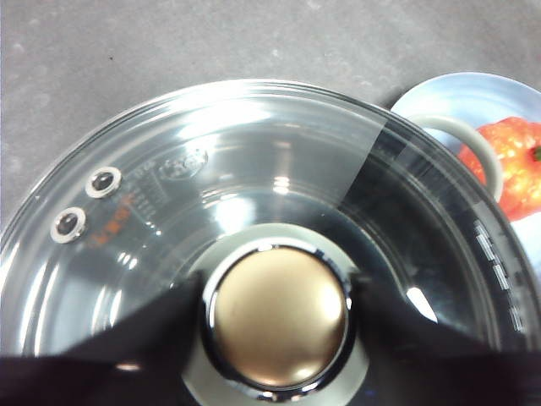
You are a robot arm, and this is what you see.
From the camera, how far is the point at (183, 218)?
[1] 43 cm [2] 20 cm
2
Measure how much further back the lid at (254, 169) is relative to the point at (418, 388).
[1] 22 cm [2] 39 cm [3] 12 cm [4] 71 cm
3
Which one is less deep in the scene, the point at (215, 283) or the point at (467, 307)?
[1] the point at (467, 307) [2] the point at (215, 283)
2
